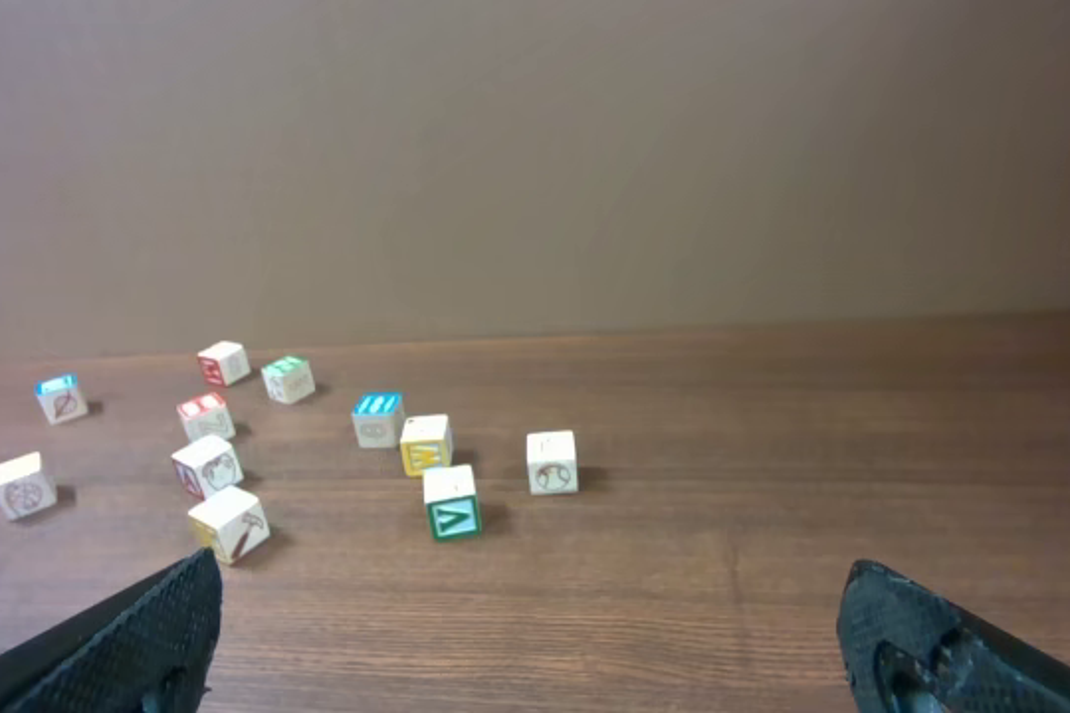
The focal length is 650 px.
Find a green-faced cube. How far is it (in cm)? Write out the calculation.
Pixel: (450, 502)
Edge pixels: (445, 468), (457, 538)
Apparent size = √((457 - 445)² + (538 - 468)²) = 71 px
True size ≈ 4.1 cm
Depth = focal length · true size / apparent size = 650 · 4.1 / 71 = 37.5 cm
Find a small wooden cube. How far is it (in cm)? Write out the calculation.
Pixel: (230, 523)
Edge pixels: (200, 543), (259, 507)
Apparent size = √((259 - 200)² + (543 - 507)²) = 69 px
True size ≈ 3.8 cm
Depth = focal length · true size / apparent size = 650 · 3.8 / 69 = 35.8 cm
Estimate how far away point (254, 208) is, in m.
0.603
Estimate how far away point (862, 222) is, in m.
0.559
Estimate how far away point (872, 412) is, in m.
0.454
